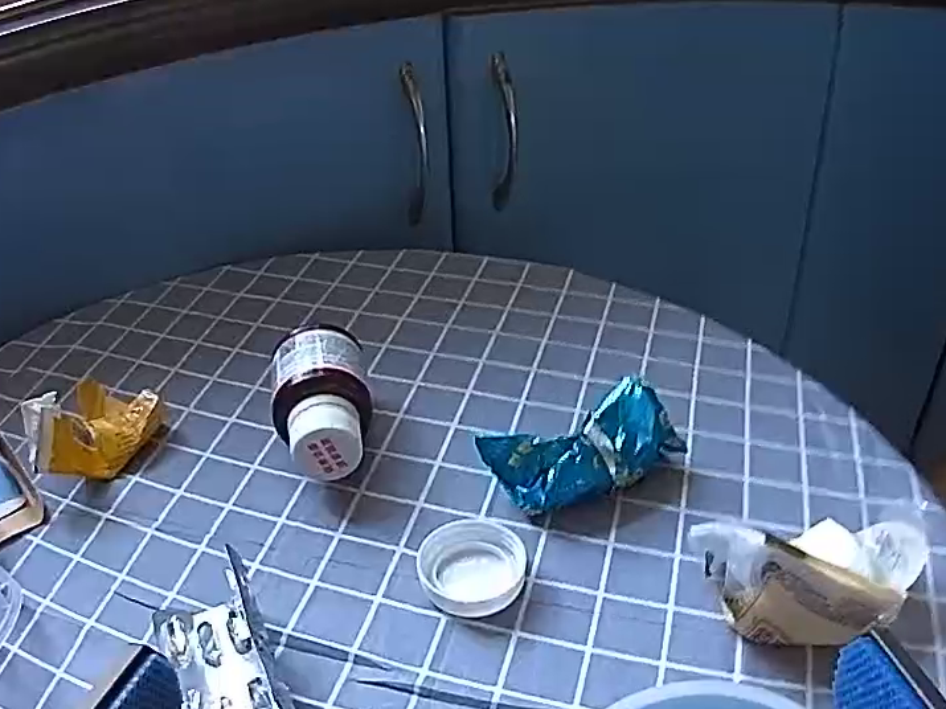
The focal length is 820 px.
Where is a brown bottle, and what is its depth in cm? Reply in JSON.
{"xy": [319, 392], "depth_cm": 33.6}
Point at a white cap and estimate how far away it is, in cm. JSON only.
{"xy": [470, 568], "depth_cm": 30.7}
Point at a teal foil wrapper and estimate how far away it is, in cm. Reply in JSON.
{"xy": [577, 446], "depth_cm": 32.6}
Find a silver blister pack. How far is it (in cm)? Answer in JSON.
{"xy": [233, 689], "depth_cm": 26.1}
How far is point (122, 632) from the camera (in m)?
0.28
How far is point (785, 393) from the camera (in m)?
0.39
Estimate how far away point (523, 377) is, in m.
0.40
